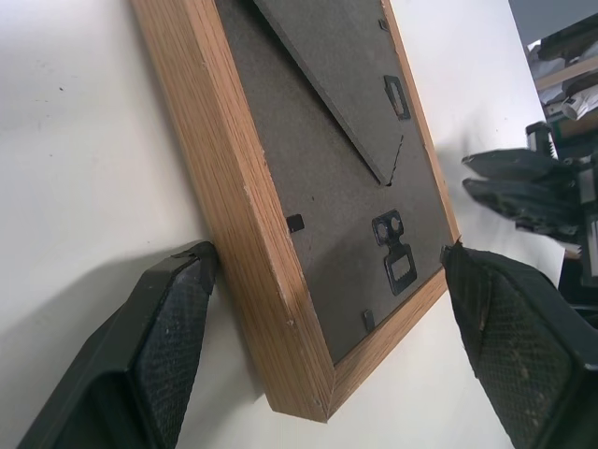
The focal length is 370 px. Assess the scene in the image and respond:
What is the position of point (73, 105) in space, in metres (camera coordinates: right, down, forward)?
(-0.054, -0.030, 0.088)

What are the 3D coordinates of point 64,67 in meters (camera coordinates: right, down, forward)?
(-0.057, -0.039, 0.088)

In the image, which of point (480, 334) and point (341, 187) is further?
point (341, 187)

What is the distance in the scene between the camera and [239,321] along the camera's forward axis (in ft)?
0.35

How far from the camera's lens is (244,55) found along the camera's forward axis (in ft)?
0.33

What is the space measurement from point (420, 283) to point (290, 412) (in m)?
0.08

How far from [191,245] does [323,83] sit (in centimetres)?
6.9

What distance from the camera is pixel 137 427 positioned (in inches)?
2.40

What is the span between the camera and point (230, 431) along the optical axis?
9.9 centimetres

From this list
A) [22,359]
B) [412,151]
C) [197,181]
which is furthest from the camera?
[412,151]

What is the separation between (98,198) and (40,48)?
0.04 metres

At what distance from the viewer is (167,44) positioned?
0.303ft

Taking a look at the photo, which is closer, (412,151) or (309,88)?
(309,88)

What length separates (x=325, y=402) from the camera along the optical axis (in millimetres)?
94

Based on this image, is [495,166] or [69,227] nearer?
[69,227]

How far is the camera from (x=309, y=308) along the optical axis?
9.7cm

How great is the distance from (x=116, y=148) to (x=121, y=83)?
18 millimetres

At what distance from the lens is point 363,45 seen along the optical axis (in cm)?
15.6

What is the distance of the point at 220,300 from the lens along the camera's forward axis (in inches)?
4.09

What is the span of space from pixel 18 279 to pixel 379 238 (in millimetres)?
109

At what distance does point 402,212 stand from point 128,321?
120 mm

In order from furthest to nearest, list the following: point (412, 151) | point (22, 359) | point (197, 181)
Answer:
point (412, 151)
point (197, 181)
point (22, 359)

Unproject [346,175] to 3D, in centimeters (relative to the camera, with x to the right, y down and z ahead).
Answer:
(1.6, -1.8, 12.8)
